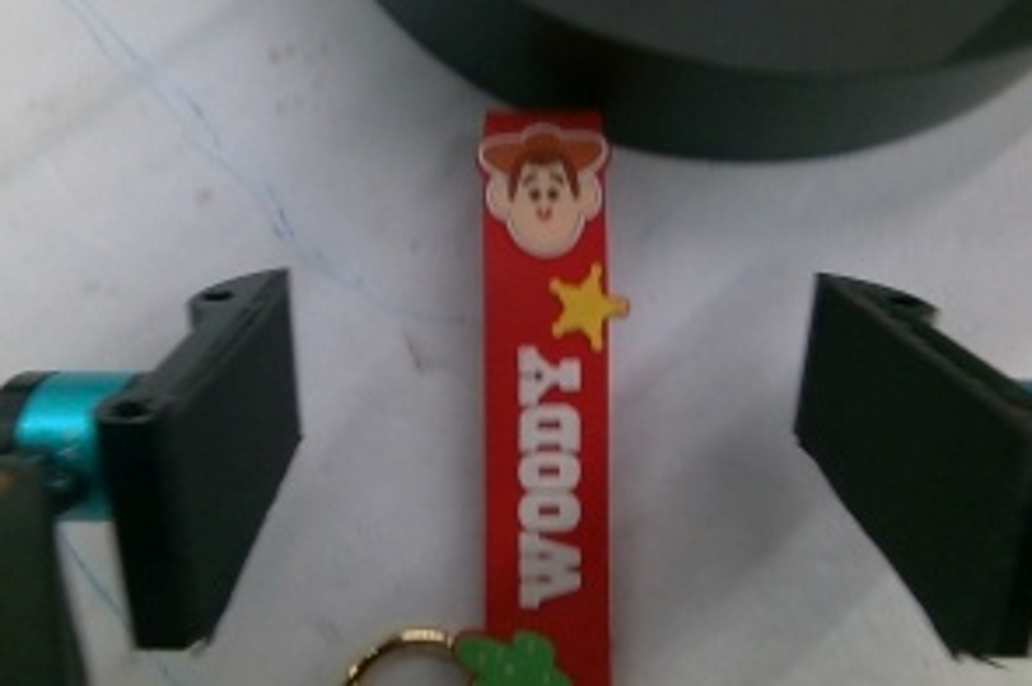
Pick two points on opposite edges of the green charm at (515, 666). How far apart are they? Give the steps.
Actual size: about 1.2 cm
Edge pixels: (463, 666), (557, 666)
Size in the image = 557 - 463 = 94 px
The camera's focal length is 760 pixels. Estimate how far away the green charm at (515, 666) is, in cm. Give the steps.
Distance from the camera = focal length * actual size / size in the image = 760 * 1.2 / 94 = 9.7 cm
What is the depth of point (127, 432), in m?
0.06
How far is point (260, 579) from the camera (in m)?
0.11
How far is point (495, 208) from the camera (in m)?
0.10
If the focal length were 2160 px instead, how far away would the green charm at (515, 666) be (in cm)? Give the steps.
Distance from the camera = focal length * actual size / size in the image = 2160 * 1.2 / 94 = 27.6 cm
